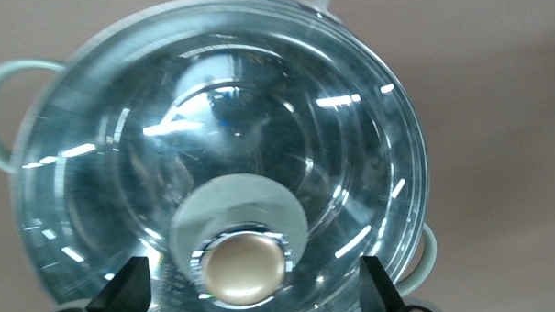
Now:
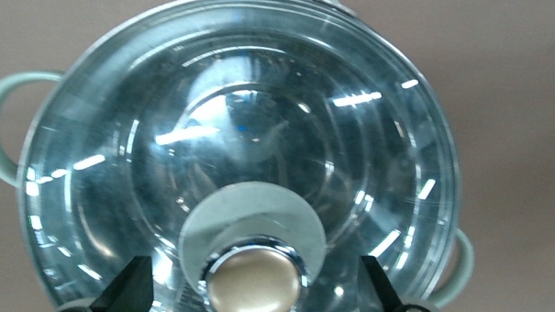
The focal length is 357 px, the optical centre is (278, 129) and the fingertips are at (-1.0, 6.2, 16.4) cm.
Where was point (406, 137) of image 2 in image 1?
[383, 138]
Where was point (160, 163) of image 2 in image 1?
[147, 154]
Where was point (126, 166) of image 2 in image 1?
[112, 155]
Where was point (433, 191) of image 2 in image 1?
[403, 190]
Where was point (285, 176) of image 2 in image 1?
[266, 170]
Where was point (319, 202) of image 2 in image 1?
[299, 195]
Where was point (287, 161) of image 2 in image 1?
[272, 157]
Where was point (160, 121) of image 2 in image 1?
[149, 114]
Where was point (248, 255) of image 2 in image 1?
[239, 239]
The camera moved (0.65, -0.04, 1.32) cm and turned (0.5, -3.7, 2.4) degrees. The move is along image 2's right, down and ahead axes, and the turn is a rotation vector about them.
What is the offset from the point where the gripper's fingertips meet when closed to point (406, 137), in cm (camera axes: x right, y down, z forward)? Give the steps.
Same point in image 1: (383, 138)
Lens distortion: small
Without the rotation = (383, 138) rotated by (-0.5, 3.7, -2.4) degrees = (409, 136)
Shift in x = 409 - 406 = 3 px, too small to triangulate
Depth by eye ≈ 22.1 cm
Right of the camera = (x - centre x) · depth / focal length = (406 - 278) · 22.1 / 357 = 7.9 cm
Down from the camera = (y - centre y) · depth / focal length = (137 - 129) · 22.1 / 357 = 0.5 cm
Offset = (right, down, depth) - fingertips = (7.9, 0.5, 22.1) - (-1.0, 6.2, 16.4) = (8.9, -5.7, 5.7) cm
Between the fingers? no
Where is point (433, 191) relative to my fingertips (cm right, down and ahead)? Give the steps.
Same point in image 1: (403, 190)
Lens distortion: small
Without the rotation = (403, 190) rotated by (-0.5, 3.7, -2.4) degrees = (432, 189)
Shift in y = 189 - 191 = -2 px, too small to triangulate
Depth by eye ≈ 21.8 cm
Right of the camera = (x - centre x) · depth / focal length = (433 - 278) · 21.8 / 357 = 9.5 cm
Down from the camera = (y - centre y) · depth / focal length = (191 - 129) · 21.8 / 357 = 3.8 cm
Offset = (right, down, depth) - fingertips = (9.5, 3.8, 21.8) - (-1.0, 6.2, 16.4) = (10.5, -2.4, 5.4) cm
Between the fingers? no
